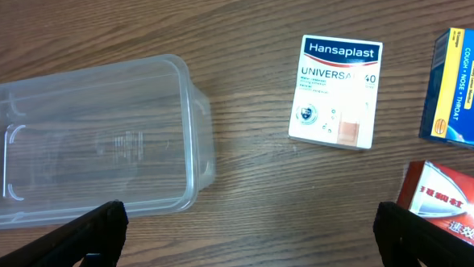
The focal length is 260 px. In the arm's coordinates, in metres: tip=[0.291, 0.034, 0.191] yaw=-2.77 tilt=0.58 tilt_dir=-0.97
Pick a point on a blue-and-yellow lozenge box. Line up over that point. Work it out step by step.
Blue-and-yellow lozenge box: at (464, 112)
Spot straight below the gripper: (273, 176)
Offset right in the image ≈ 0.182 m
Offset up in the image ≈ 0.064 m
Image right, in the arm's axes = (cos(yaw), sin(yaw)) = (cos(-2.77), sin(-2.77)) = (-0.932, -0.363)
Image up, in the arm's axes = (-sin(yaw), cos(yaw)) = (0.363, -0.932)
Move = offset right × image right + offset up × image up = 0.182 × (-0.932, -0.363) + 0.064 × (0.363, -0.932) = (-0.146, -0.126) m
Target = tip + move = (0.291, 0.034) + (-0.146, -0.126) = (0.145, -0.092) m
Length of the move = √((-0.146)² + (-0.126)²) = 0.193 m
Already lined up (within 0.02 m)? 0.193 ≥ 0.02, so no
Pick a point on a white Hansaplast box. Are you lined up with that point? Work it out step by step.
White Hansaplast box: at (334, 105)
Spot straight below the gripper: (273, 176)
Offset right in the image ≈ 0.062 m
Offset up in the image ≈ 0.073 m
Image right, in the arm's axes = (cos(yaw), sin(yaw)) = (cos(-2.77), sin(-2.77)) = (-0.932, -0.363)
Image up, in the arm's axes = (-sin(yaw), cos(yaw)) = (0.363, -0.932)
Move = offset right × image right + offset up × image up = 0.062 × (-0.932, -0.363) + 0.073 × (0.363, -0.932) = (-0.031, -0.091) m
Target = tip + move = (0.291, 0.034) + (-0.031, -0.091) = (0.260, -0.057) m
Length of the move = √((-0.031)² + (-0.091)²) = 0.096 m
Lined up (within 0.02 m)? 0.096 ≥ 0.02, so no
